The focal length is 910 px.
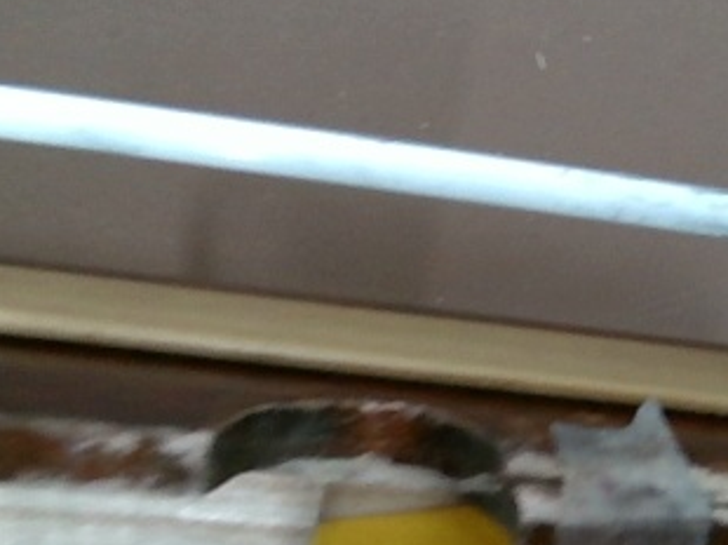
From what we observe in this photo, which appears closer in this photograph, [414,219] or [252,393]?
[252,393]

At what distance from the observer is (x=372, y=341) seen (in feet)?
0.456

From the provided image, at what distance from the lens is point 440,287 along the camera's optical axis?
296 mm

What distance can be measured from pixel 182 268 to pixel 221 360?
0.166 meters

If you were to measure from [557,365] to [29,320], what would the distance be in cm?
7.7

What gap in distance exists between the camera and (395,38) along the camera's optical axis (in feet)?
0.905

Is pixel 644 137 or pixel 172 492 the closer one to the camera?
pixel 172 492

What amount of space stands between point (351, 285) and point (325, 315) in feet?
0.475

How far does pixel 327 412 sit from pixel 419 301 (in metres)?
0.177

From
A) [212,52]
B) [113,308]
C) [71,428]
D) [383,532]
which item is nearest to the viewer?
[71,428]

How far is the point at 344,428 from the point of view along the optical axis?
4.77 inches

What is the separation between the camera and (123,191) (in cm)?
28.8

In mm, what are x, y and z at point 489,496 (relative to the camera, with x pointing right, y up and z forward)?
(17, -30, 119)

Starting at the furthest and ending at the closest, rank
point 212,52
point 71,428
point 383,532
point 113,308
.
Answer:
1. point 212,52
2. point 383,532
3. point 113,308
4. point 71,428

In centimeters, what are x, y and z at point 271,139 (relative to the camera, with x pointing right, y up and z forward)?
(-1.3, 1.8, 13.5)

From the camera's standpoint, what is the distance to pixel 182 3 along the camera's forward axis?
276 mm

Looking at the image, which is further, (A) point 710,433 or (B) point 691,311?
(B) point 691,311

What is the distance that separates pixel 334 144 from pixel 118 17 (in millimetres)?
165

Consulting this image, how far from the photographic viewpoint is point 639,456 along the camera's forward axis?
116mm

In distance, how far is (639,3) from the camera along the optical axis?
0.271 m

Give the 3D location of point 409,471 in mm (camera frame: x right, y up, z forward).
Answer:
(6, -27, 122)

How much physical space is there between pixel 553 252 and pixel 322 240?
2.89 inches

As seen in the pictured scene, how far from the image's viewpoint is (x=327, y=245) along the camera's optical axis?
11.51 inches
